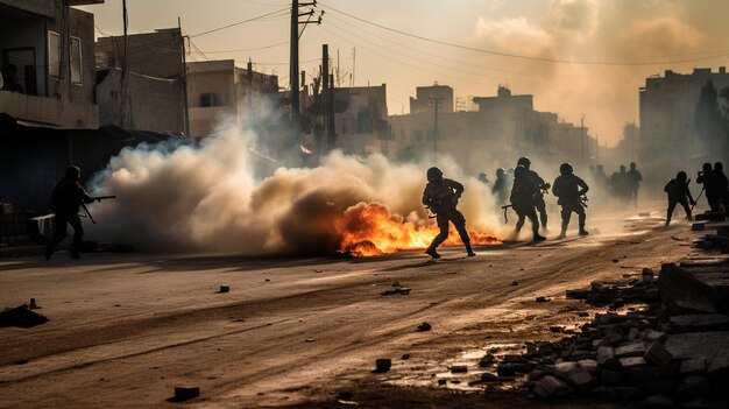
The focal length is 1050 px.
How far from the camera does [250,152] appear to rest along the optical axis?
139 ft

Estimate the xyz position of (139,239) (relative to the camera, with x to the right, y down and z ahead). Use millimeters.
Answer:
(-5693, 883, 26484)

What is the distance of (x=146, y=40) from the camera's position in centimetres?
6128

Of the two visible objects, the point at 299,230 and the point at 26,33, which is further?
the point at 26,33

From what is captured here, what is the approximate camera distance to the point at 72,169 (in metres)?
22.1

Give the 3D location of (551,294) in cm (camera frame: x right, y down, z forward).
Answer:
(216, 103, 1209)

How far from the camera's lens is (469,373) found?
22.9 ft

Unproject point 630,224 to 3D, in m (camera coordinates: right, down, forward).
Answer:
(8.31, 0.62, 32.75)

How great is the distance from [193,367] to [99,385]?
79 centimetres

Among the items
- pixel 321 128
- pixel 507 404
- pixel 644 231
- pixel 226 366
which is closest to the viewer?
pixel 507 404

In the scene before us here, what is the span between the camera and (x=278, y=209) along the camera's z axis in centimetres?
2456

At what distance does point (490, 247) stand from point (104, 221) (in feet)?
35.2

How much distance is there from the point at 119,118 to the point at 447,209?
3101 cm

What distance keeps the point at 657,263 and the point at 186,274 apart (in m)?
7.33

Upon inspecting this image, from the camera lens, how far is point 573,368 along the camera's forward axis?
6.41 m

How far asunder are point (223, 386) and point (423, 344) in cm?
211

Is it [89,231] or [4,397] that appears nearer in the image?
[4,397]

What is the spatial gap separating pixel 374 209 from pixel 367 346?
47.7 ft

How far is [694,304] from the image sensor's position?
7.93 metres

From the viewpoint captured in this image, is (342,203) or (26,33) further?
(26,33)

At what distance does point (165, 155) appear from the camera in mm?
31688

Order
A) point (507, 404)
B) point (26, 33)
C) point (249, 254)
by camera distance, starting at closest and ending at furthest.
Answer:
point (507, 404)
point (249, 254)
point (26, 33)

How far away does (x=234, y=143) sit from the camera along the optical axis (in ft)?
101
